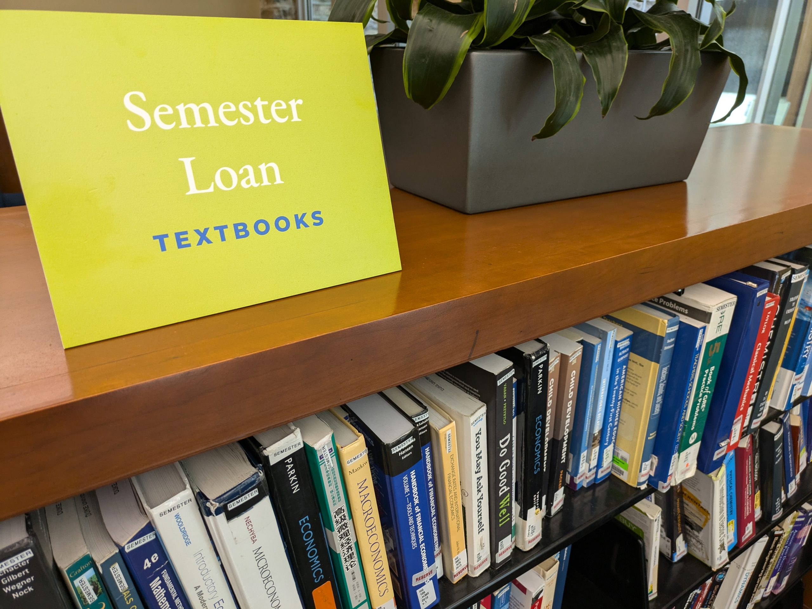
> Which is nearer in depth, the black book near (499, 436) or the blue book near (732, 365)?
black book
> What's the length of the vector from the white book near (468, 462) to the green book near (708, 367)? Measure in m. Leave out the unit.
0.412
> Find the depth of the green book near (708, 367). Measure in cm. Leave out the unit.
89.3
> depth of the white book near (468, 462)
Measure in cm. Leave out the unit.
72.4
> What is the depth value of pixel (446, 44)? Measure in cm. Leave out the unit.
67.4
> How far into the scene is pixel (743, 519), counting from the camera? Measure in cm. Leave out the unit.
113.2
